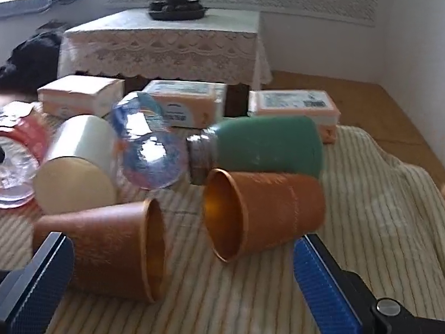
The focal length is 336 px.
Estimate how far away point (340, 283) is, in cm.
8.1
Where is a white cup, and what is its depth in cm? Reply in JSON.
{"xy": [77, 166], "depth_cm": 26.2}
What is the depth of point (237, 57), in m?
1.051
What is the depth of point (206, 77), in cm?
111.2
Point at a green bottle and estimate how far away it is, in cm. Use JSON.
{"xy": [262, 144], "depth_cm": 29.4}
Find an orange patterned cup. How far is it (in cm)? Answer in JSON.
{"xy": [110, 248], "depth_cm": 19.4}
